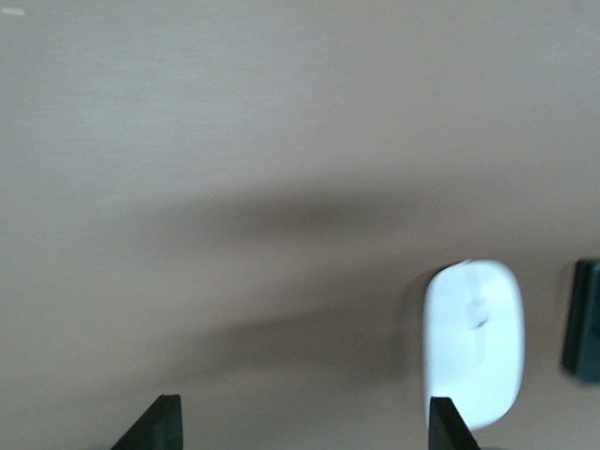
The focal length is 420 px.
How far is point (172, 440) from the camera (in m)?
0.14
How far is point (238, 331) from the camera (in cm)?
24.2
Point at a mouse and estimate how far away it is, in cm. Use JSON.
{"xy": [472, 303], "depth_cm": 25.2}
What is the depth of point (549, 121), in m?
0.25
